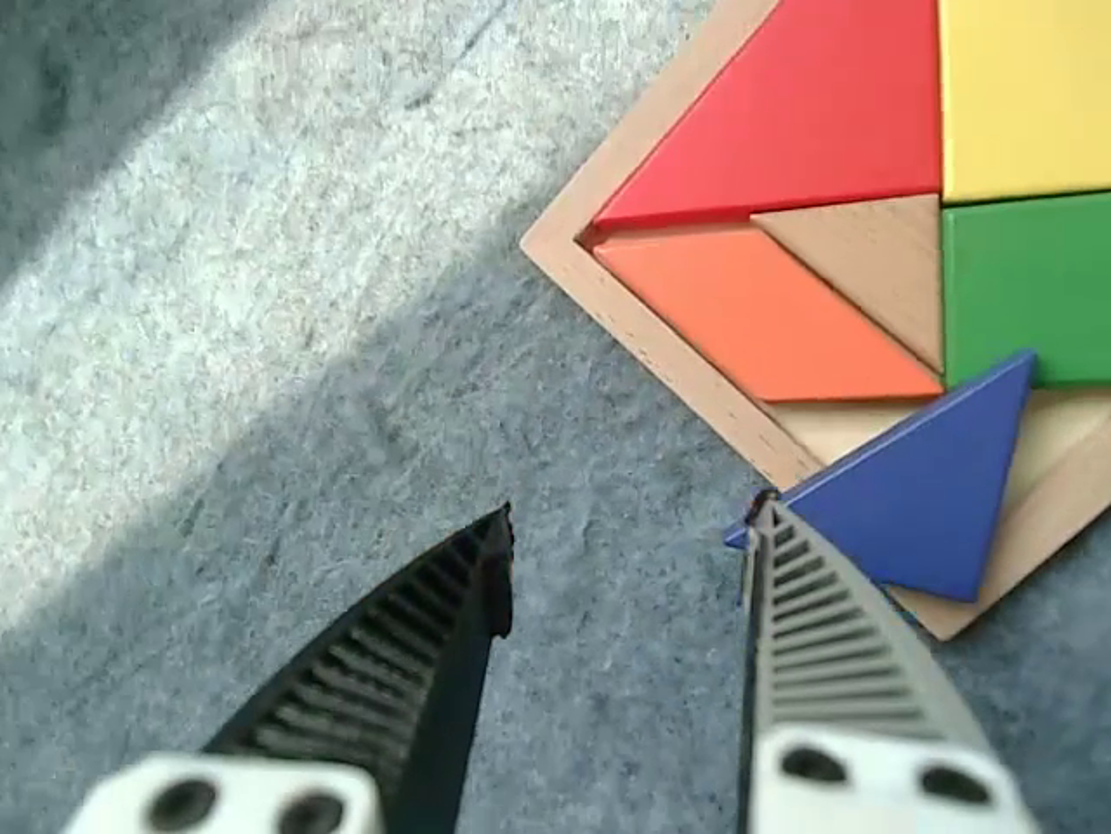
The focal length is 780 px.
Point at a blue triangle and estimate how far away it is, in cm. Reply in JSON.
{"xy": [920, 489], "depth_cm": 14.5}
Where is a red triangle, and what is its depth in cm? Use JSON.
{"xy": [799, 105], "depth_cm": 15.5}
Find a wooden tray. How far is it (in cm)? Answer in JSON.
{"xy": [559, 240], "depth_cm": 17.0}
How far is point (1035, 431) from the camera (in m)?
0.150
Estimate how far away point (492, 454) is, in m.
0.186
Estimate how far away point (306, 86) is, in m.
0.198
